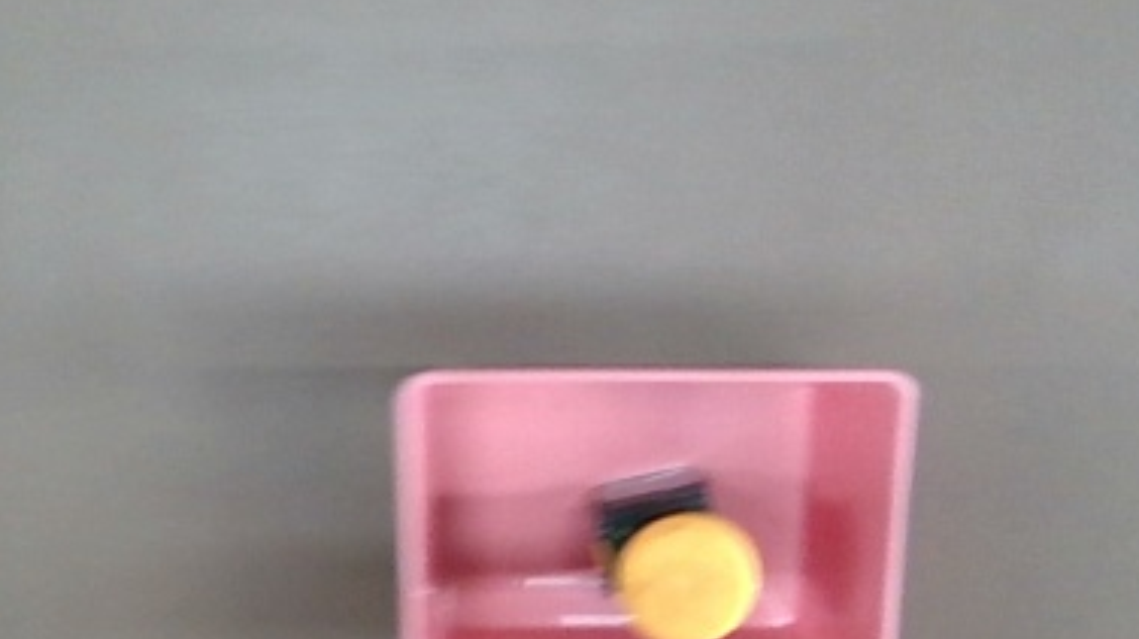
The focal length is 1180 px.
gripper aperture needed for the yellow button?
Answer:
40 mm.
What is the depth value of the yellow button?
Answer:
331 mm.
